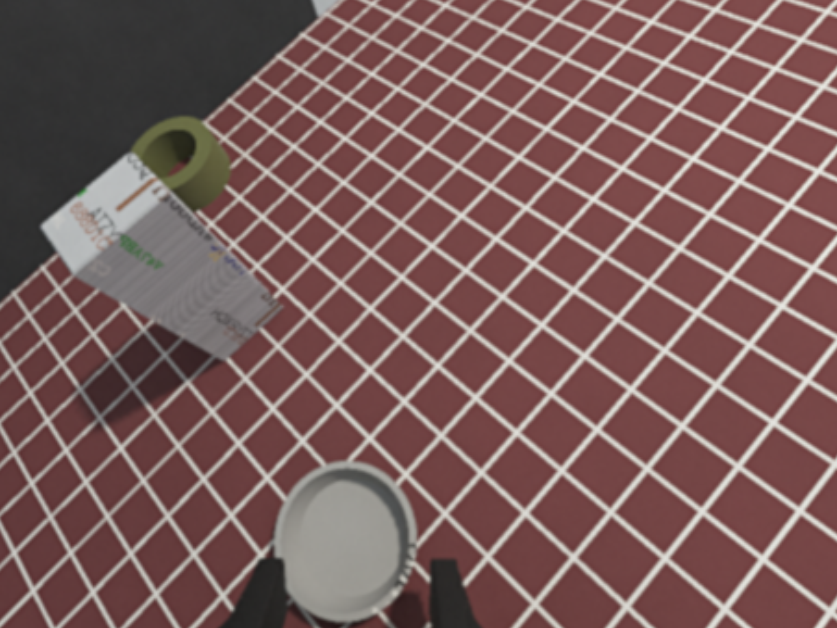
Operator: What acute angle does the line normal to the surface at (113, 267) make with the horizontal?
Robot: 0°
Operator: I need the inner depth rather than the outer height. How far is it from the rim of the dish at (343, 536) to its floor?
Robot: 10 millimetres
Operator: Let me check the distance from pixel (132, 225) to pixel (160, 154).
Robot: 143 millimetres
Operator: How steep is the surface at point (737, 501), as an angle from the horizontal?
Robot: 0°
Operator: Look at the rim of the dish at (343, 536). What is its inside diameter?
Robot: 48 millimetres
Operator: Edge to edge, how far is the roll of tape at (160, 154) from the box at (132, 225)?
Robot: 57 millimetres
